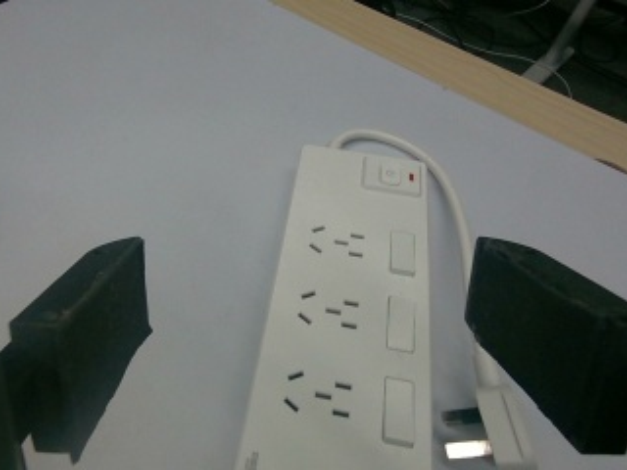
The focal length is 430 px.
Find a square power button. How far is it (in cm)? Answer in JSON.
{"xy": [390, 175], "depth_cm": 27.9}
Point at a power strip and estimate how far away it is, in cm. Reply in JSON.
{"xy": [339, 406], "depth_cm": 19.9}
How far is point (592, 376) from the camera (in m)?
0.07
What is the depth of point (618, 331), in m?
0.06
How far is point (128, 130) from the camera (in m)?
0.34
